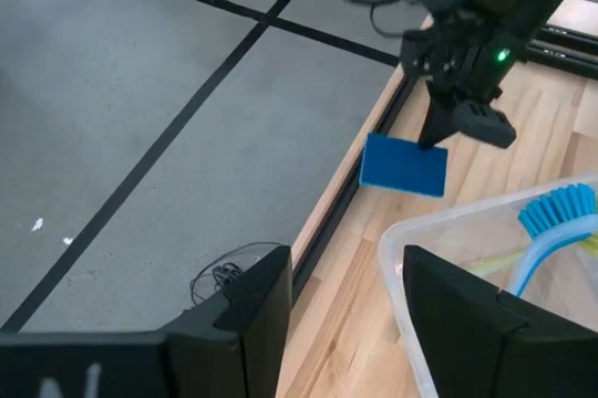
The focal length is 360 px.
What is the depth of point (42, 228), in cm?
147.2
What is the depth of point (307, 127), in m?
1.627
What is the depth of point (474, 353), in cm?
6.8
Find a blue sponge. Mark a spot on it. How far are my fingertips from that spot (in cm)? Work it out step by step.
Where the fingertips would meet: pixel (350, 265), depth ≈ 11.0 cm
Blue sponge: pixel (401, 167), depth ≈ 43.9 cm
Ahead = object depth - fingertip depth = 43.9 - 11.0 = 32.9 cm
Right of the fingertips ≈ 9.3 cm
Down from the fingertips ≈ -6.2 cm
Distance = √(ahead² + right² + down²) = √(32.9² + 9.3² + (-6.2)²) = 34.7 cm
